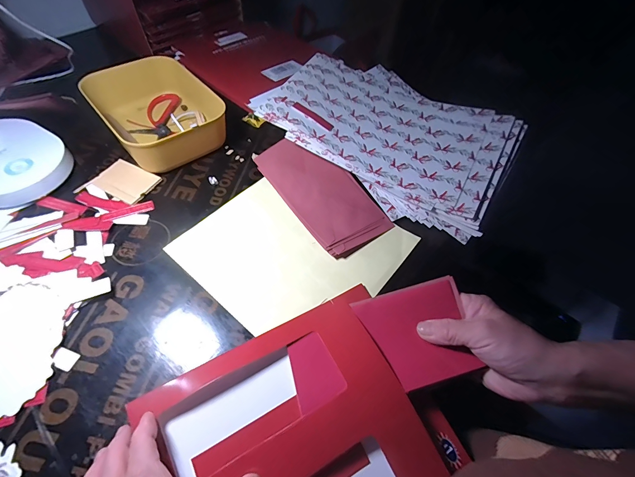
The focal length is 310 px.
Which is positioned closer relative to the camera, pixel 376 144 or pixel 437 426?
pixel 437 426

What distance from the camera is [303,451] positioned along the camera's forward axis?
25.4 centimetres

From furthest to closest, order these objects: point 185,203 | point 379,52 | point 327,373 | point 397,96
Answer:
point 379,52
point 397,96
point 185,203
point 327,373

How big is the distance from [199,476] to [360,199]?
324mm

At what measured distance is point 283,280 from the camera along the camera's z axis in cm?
34.7

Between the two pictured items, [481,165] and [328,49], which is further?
[328,49]

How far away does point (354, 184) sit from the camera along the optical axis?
41.9 centimetres

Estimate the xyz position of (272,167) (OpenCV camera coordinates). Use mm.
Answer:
(-60, -95, 420)

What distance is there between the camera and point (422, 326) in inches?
11.99

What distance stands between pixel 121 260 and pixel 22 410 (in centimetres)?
14.9

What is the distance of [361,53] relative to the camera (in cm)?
113.8

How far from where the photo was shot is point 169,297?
323 millimetres

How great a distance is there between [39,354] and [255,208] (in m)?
0.252

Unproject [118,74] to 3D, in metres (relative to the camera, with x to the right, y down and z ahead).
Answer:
(-0.300, -0.246, 0.468)

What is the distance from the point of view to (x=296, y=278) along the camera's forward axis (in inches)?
13.73

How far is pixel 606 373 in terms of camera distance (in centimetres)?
25.1

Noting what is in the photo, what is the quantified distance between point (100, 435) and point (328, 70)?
0.512 meters

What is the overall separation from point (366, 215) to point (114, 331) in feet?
0.984

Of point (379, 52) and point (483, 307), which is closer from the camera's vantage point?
point (483, 307)

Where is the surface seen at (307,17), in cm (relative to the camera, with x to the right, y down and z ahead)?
(-3.5, -74.1, 104.4)

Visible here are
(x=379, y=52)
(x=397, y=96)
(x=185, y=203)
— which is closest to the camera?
(x=185, y=203)

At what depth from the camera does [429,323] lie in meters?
0.303

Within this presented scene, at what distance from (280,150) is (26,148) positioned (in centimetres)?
32.1
